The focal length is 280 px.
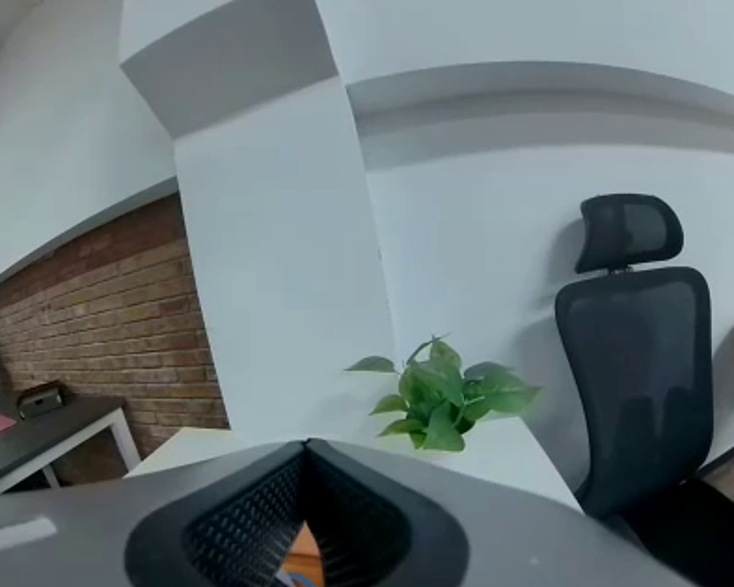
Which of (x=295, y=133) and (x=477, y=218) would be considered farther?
(x=477, y=218)

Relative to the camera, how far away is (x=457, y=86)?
581 millimetres

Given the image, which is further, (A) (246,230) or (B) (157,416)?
(B) (157,416)

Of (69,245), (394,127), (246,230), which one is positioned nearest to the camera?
(246,230)

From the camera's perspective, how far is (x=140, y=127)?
552 millimetres

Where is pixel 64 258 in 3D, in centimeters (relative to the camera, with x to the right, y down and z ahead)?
(-122.4, -16.8, 74.4)

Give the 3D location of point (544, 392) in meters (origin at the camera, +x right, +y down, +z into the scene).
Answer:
(0.510, 0.268, 0.728)

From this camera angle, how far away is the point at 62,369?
813 millimetres

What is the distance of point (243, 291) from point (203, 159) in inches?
12.13

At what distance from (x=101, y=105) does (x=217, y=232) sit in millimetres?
680

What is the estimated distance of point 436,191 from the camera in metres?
0.68

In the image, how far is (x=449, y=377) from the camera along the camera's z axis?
355 mm

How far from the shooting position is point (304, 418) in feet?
1.87

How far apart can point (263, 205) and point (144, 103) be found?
53.6cm

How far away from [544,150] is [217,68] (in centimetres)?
78.3

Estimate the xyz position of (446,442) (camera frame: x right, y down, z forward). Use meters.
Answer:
(0.101, 0.178, 0.318)

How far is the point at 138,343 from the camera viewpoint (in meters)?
0.78

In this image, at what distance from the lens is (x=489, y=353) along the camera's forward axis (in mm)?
724

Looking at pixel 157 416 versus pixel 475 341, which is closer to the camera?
pixel 475 341

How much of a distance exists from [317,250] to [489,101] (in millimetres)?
598

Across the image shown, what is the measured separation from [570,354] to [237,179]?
793 mm

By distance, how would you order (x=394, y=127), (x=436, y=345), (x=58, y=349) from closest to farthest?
(x=436, y=345)
(x=394, y=127)
(x=58, y=349)

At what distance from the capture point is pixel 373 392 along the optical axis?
553mm
